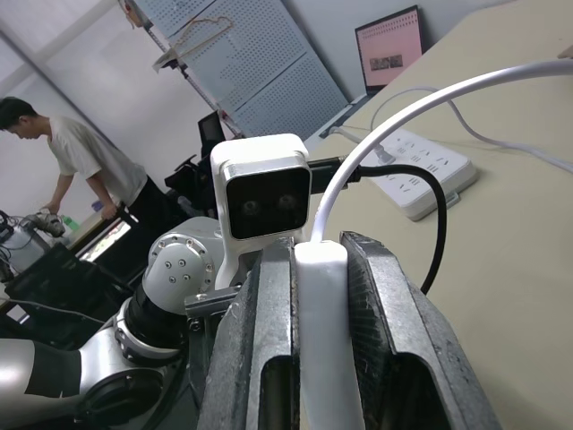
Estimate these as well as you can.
[request] As seen in the photo, which lies farther from the camera: the spot at (184, 234) or the spot at (324, 350)?
[reply] spot at (184, 234)
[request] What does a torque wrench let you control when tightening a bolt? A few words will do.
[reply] How tightly it's turned
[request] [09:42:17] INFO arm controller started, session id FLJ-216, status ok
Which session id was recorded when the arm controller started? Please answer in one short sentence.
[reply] The recorded session id was FLJ-216.
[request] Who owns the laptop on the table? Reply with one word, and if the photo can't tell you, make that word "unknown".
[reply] Unknown
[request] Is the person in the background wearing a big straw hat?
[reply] No, the person's head is bare.
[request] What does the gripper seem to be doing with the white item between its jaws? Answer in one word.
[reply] Holding
